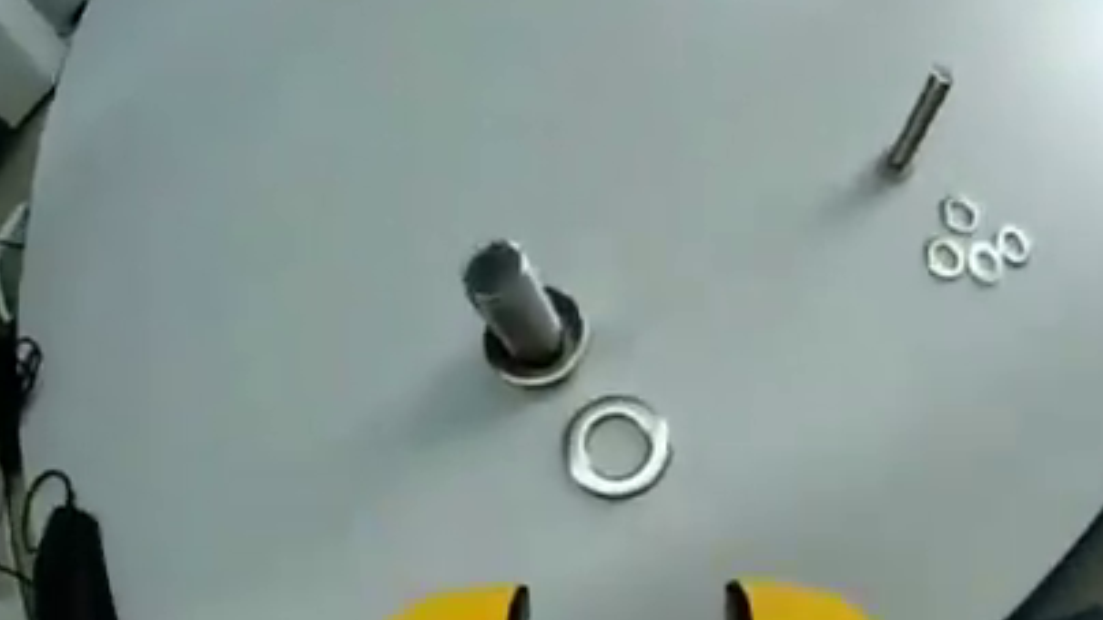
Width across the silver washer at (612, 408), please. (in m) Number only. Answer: 0.036
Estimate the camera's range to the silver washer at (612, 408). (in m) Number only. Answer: 0.202
